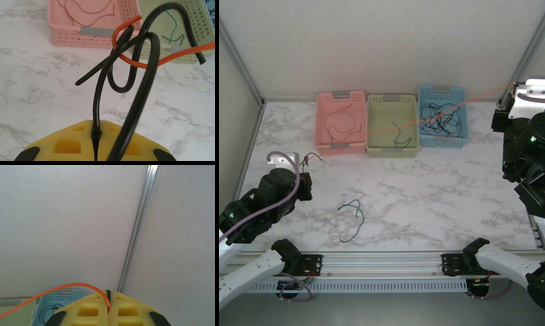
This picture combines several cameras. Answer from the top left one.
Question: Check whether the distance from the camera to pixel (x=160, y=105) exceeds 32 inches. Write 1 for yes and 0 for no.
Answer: 0

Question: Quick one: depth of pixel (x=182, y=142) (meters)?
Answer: The depth is 0.393 meters.

